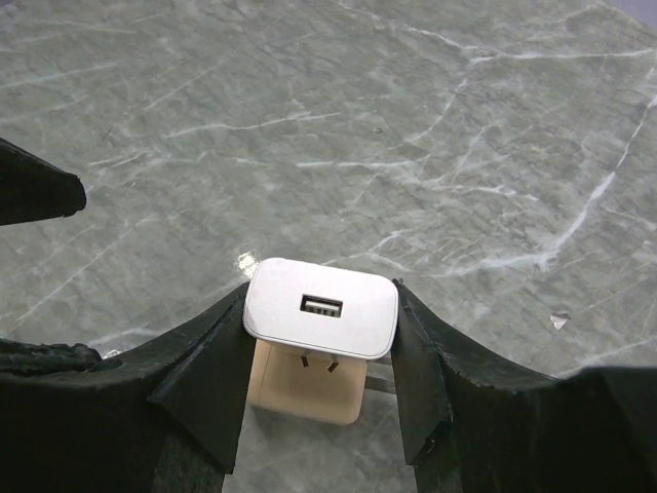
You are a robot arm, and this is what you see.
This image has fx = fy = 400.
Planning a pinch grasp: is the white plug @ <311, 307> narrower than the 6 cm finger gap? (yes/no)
Yes
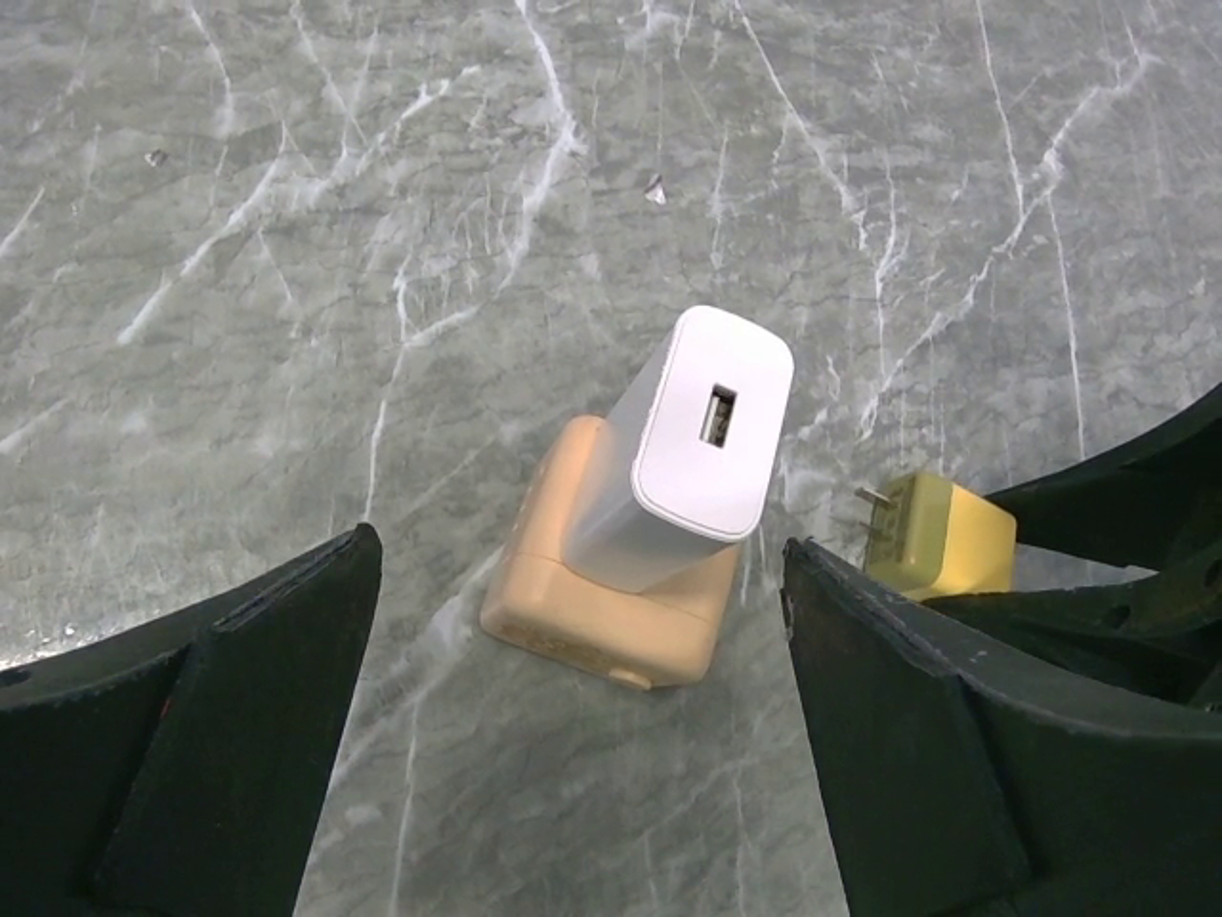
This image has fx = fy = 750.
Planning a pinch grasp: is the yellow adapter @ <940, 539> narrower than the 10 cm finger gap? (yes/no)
Yes
